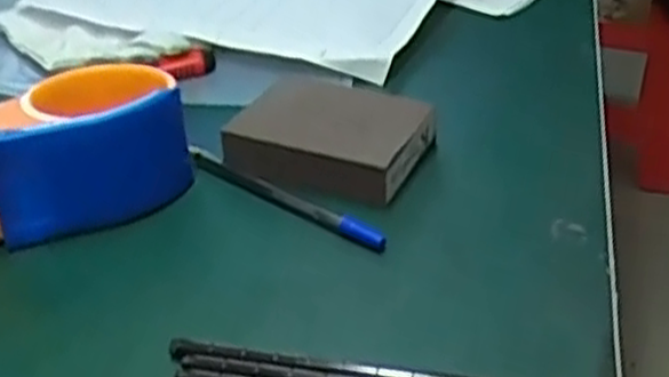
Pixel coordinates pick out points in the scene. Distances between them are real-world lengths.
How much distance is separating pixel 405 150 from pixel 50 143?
17.9cm

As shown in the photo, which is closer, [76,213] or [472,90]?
[76,213]

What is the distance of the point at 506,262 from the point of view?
0.414 m

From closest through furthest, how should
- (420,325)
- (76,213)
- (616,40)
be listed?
(420,325) → (76,213) → (616,40)

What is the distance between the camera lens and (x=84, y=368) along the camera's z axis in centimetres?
37.8

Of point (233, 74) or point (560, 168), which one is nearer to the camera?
point (560, 168)

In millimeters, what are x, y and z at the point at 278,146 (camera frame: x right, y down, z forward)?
(-29, -22, 464)

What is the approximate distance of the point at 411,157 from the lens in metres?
0.468

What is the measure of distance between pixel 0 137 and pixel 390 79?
25.7cm

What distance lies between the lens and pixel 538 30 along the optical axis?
61.9 cm

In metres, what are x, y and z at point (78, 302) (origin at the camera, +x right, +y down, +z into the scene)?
(-0.122, 0.054, 0.416)

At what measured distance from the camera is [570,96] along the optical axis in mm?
552

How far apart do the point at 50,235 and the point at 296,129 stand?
13.6 cm

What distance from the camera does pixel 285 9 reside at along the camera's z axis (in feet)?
2.162

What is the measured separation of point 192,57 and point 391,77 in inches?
5.20

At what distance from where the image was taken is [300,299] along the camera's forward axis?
0.414 m

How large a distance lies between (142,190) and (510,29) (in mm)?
311

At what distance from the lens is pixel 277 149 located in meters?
0.465

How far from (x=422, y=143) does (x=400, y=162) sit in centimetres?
2.6

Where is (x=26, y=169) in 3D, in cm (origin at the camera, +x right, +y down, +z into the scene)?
(-14.7, -0.9, 41.6)

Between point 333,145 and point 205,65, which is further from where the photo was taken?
point 205,65

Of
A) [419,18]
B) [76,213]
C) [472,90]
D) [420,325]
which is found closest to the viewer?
[420,325]

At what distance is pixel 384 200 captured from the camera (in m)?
0.450
